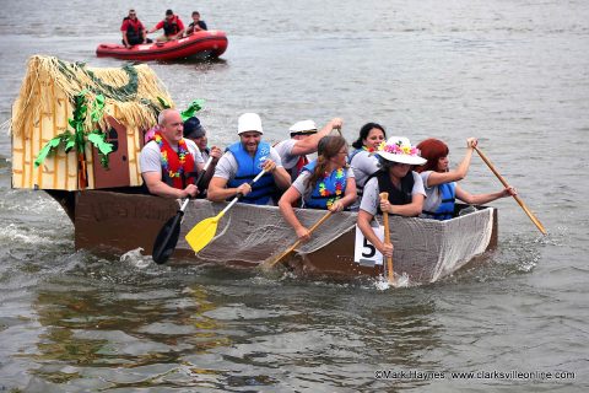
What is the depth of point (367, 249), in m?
16.052
